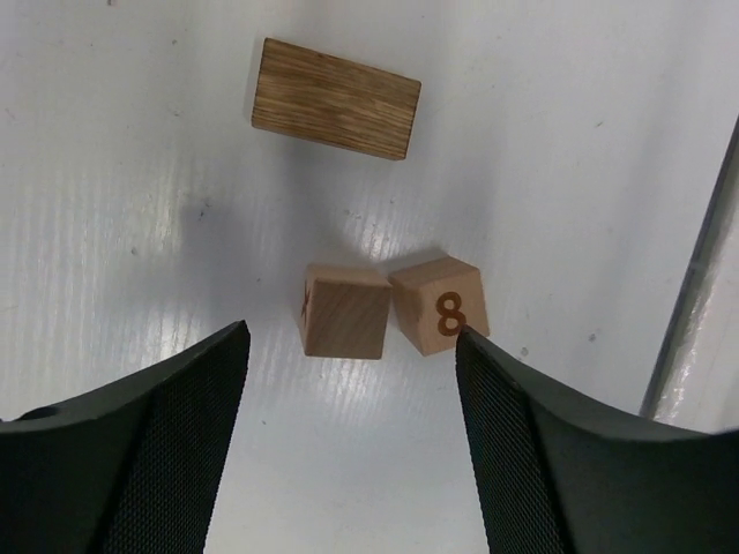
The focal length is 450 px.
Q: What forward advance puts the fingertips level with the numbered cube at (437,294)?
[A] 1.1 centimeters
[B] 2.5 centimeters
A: B
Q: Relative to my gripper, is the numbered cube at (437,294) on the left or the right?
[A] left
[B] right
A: B
